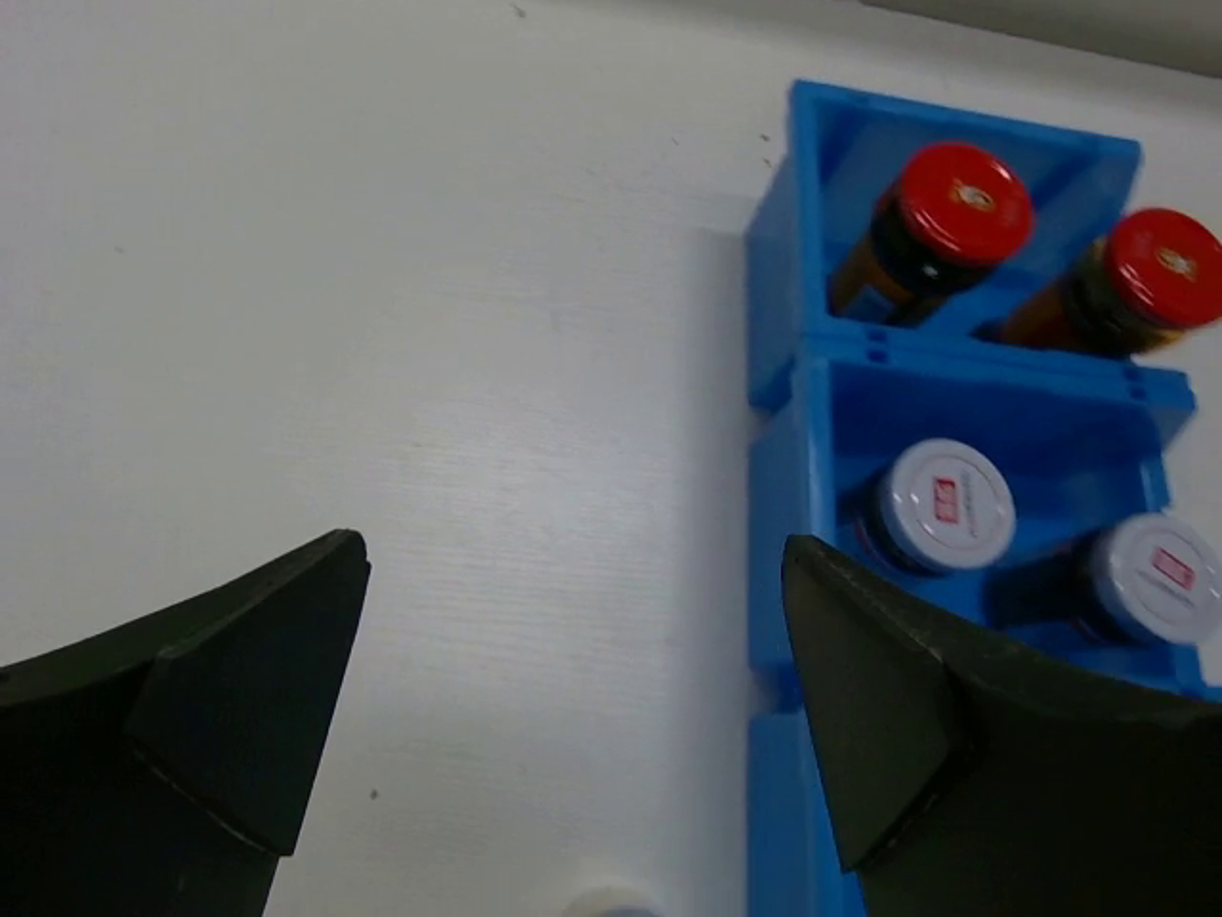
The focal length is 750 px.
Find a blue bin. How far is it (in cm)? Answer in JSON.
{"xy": [854, 138], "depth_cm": 41.2}
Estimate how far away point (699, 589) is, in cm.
41.1
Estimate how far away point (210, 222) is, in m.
0.433
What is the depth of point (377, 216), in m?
0.451
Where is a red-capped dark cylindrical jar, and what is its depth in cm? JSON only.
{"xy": [951, 218], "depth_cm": 34.2}
